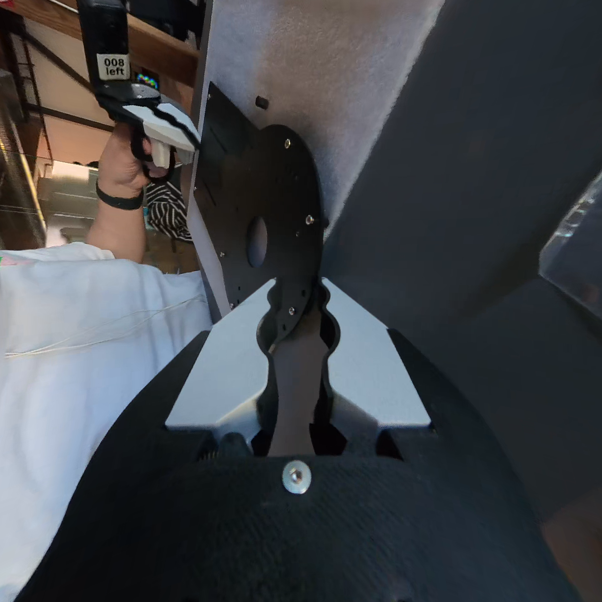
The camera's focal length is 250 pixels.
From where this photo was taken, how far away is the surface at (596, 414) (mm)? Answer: approx. 66 mm
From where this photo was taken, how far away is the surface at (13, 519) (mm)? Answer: approx. 181 mm
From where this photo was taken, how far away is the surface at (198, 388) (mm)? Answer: approx. 73 mm
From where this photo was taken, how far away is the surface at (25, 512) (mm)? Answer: approx. 185 mm
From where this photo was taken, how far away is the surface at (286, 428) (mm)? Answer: approx. 195 mm
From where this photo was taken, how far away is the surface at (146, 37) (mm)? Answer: approx. 2322 mm
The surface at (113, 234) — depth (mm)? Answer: approx. 445 mm
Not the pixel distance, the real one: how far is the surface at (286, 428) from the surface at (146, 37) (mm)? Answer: approx. 3590 mm
